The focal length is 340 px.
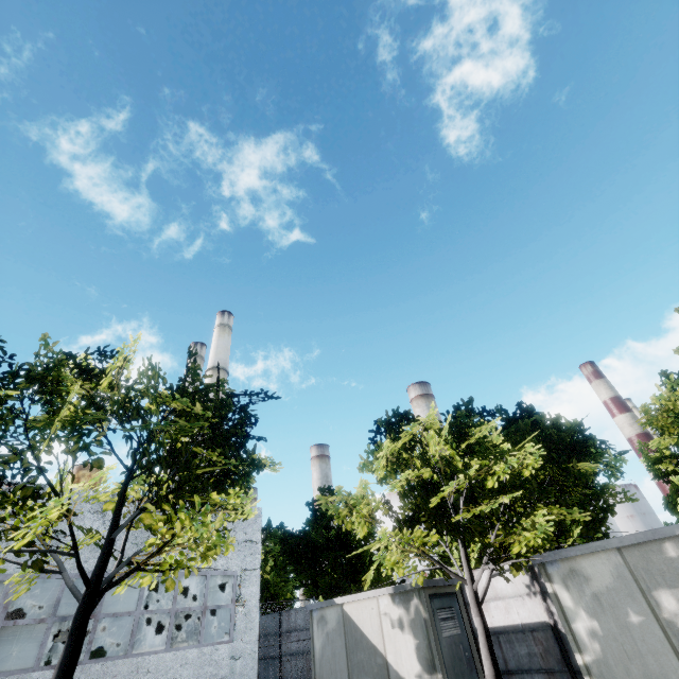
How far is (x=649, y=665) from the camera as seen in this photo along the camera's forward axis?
661 cm

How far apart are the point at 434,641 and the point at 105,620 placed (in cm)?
2873

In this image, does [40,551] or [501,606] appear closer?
[40,551]

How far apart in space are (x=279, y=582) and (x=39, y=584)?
50.4 feet

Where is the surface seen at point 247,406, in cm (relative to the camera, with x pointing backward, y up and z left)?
(-1021, -203, 276)

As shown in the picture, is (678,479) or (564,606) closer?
(564,606)

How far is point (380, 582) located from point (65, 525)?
16434 mm

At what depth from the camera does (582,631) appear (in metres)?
7.45

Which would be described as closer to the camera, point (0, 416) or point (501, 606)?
point (0, 416)

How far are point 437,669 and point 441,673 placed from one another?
0.41 ft

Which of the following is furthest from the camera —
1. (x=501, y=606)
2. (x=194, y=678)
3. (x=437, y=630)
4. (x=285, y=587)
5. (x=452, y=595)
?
(x=285, y=587)

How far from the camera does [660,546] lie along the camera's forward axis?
7090 mm

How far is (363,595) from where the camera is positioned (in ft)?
37.8

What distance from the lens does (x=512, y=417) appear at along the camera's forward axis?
15.6m

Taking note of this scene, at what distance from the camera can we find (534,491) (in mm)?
8102

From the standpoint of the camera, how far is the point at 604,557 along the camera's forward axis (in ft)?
25.1

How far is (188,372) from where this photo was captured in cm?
1007

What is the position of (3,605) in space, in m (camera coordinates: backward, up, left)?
(-10.57, -8.27, 10.45)

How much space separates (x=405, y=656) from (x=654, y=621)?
6462 mm

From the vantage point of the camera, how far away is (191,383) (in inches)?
390

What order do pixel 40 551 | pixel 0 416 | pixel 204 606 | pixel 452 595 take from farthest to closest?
pixel 204 606 > pixel 452 595 > pixel 40 551 > pixel 0 416

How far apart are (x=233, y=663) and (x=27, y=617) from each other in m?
26.8

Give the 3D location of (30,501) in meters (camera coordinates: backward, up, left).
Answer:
(-8.21, -3.91, 7.48)
